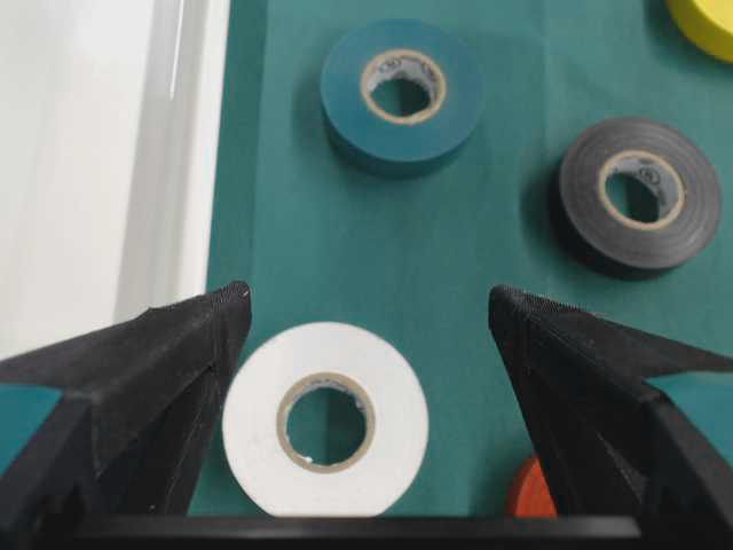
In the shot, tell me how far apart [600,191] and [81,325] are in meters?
0.22

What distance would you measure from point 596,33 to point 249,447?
0.25 meters

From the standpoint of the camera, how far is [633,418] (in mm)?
93

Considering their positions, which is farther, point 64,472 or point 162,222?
point 162,222

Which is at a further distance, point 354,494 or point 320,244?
point 320,244

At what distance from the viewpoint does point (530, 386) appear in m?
0.14

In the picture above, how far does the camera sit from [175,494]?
0.409ft

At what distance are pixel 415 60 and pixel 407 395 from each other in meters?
0.15

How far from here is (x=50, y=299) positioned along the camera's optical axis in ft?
0.96

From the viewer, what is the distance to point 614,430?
0.10 meters

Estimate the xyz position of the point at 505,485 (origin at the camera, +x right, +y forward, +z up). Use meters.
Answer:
(0.059, 0.283, -0.084)

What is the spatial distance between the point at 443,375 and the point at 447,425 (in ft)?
0.07

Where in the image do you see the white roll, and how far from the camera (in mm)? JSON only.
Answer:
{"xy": [258, 418], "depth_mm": 266}

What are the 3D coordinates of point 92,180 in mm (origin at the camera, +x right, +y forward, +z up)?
(-111, 310, 38)

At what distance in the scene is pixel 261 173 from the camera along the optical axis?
31.9 centimetres

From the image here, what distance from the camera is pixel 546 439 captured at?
0.445 feet

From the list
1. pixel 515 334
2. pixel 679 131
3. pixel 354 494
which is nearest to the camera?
pixel 515 334

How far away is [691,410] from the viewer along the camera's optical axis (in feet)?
0.29
